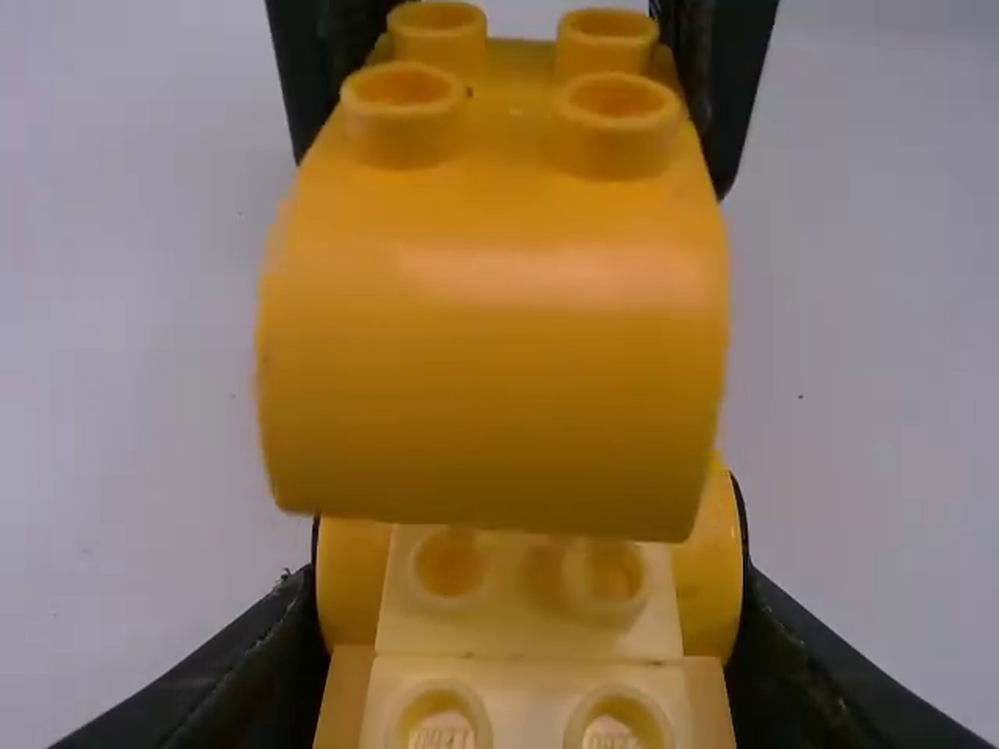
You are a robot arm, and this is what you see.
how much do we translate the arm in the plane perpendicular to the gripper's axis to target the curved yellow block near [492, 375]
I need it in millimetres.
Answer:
Left by 2 millimetres and up by 53 millimetres
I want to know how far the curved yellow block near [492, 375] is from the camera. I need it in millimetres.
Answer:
46 millimetres
